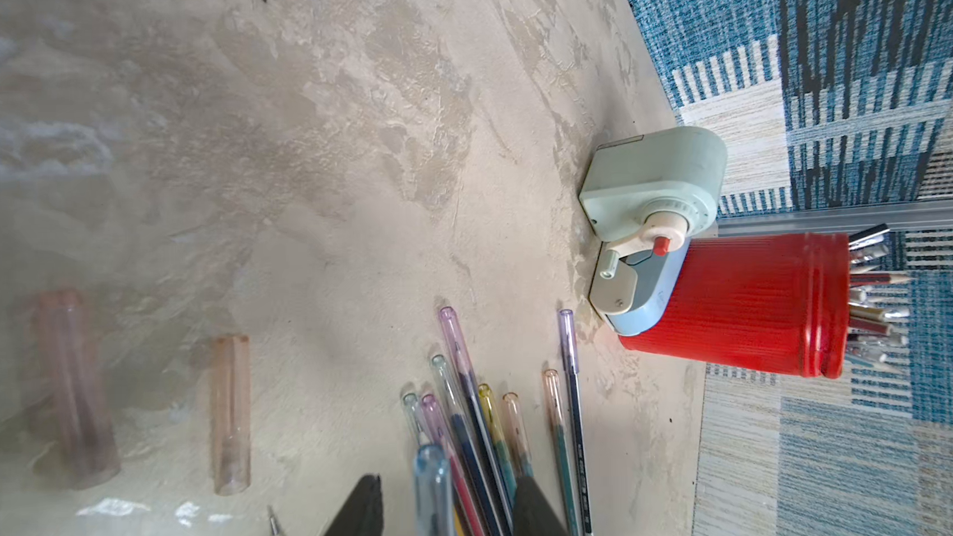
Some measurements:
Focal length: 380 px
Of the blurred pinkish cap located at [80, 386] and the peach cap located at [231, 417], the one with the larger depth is the peach cap.
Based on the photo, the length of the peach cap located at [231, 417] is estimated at 0.049 m.
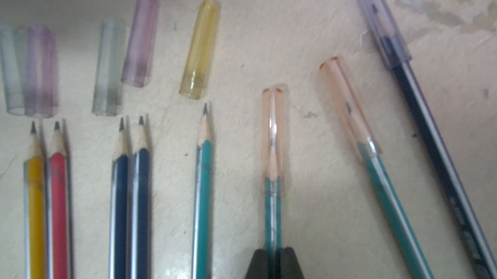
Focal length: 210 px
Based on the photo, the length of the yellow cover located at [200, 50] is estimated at 0.052 m.
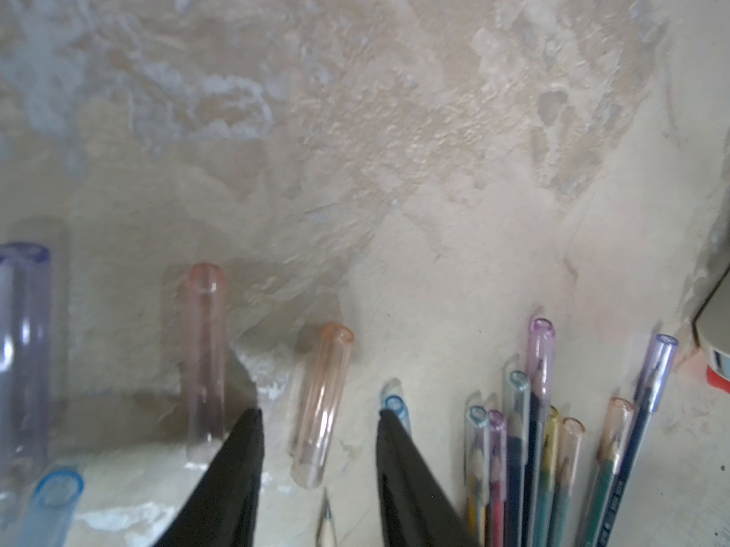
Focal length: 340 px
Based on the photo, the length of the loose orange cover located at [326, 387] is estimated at 0.053 m.
